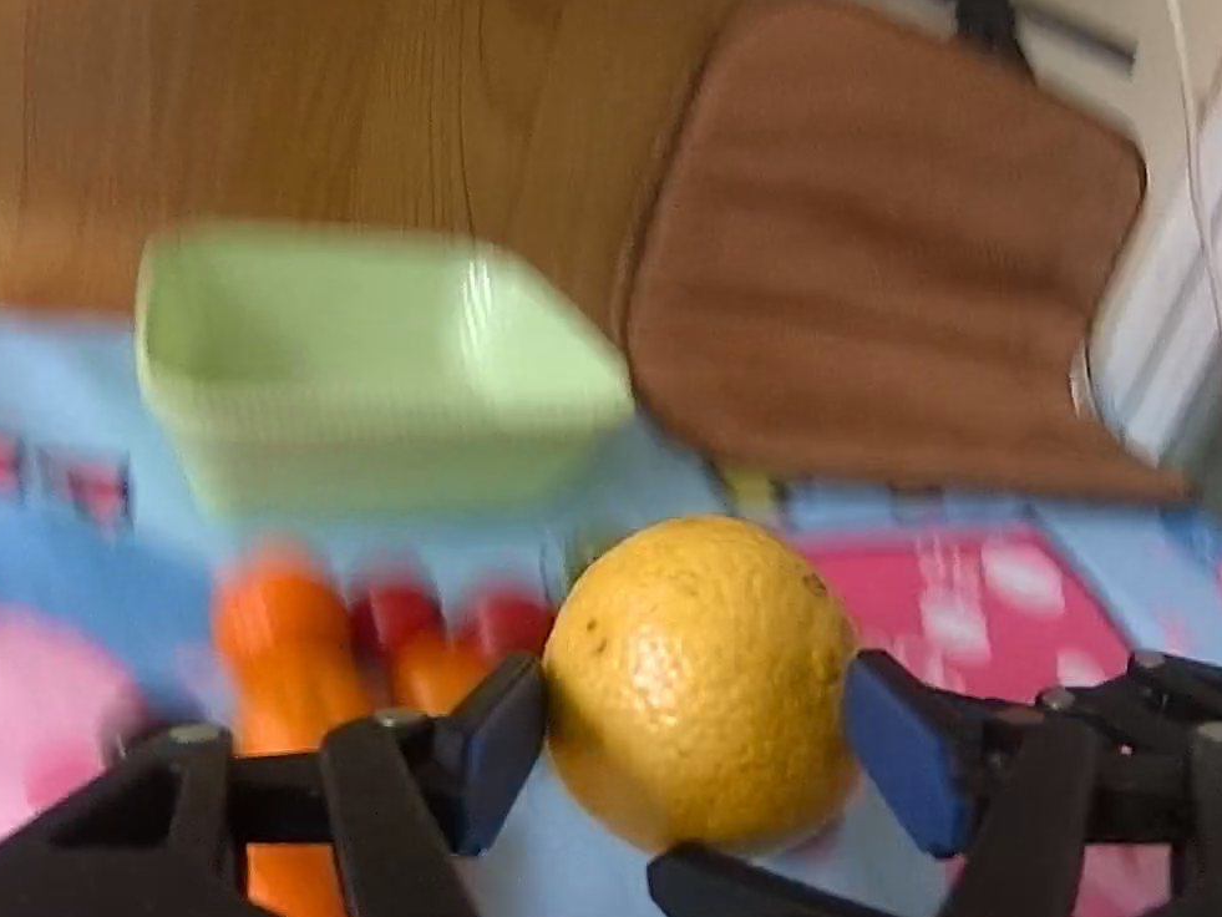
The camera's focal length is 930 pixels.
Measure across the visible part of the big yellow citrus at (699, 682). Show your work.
Actual size: about 5.4 cm
Endpoints: (696, 516), (703, 844)
Apparent size = sqrt((703 - 696)^2 + (844 - 516)^2) = 328 px
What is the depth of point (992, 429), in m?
0.534
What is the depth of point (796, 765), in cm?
13.7
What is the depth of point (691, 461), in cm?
40.7
